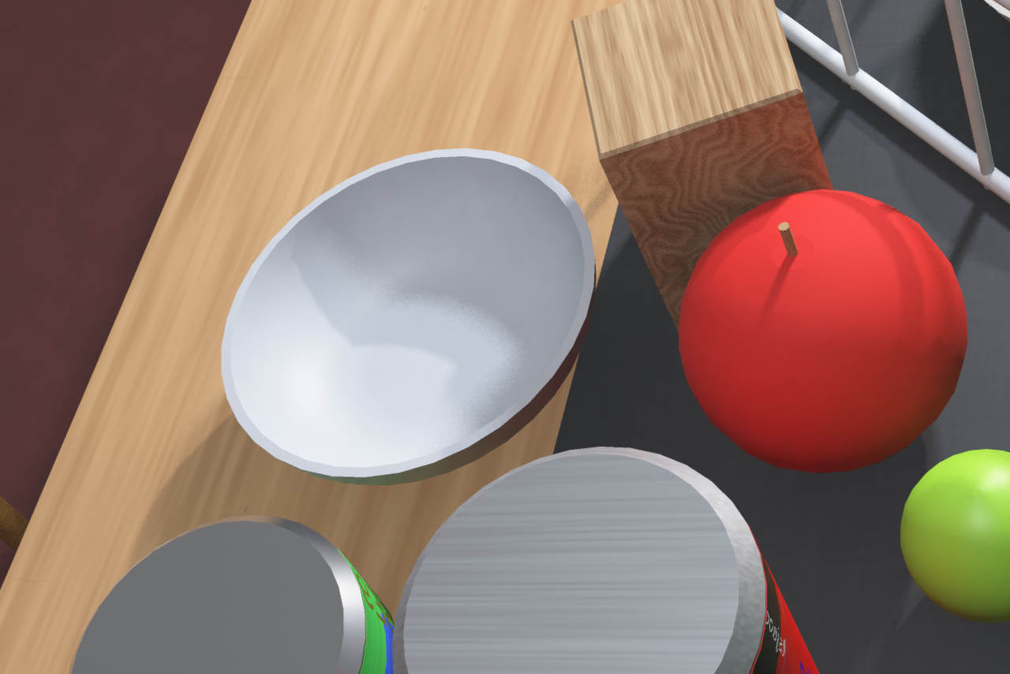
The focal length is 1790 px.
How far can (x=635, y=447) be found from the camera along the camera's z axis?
487mm

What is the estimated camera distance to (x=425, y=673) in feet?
1.109

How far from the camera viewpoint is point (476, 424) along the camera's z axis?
0.505m

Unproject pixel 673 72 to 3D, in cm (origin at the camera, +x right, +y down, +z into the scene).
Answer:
(4.2, -6.6, 45.1)

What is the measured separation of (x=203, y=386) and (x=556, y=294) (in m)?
0.120

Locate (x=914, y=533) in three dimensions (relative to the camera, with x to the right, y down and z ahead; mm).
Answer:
(93, 45, 408)

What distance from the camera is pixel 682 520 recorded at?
0.338 m

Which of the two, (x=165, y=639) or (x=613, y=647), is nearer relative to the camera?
(x=613, y=647)

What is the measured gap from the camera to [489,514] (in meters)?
0.354

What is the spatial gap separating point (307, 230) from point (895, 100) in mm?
177

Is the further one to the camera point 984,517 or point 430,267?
point 430,267

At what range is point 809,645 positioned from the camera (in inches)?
17.15

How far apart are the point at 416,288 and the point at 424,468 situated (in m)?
0.089

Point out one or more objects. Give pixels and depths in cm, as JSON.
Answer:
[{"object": "bowl", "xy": [411, 317], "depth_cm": 53.6}]

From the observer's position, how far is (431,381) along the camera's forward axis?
519 millimetres

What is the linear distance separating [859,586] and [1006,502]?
2.18 inches

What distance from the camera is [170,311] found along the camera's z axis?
58.1 centimetres
